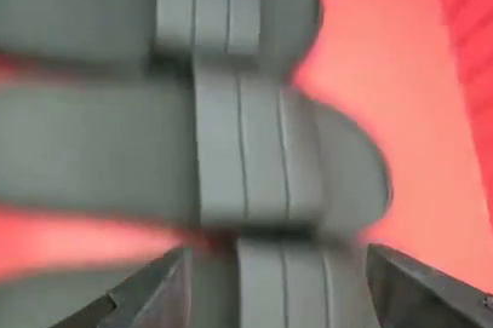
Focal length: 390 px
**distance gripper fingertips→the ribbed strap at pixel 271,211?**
~116 millimeters

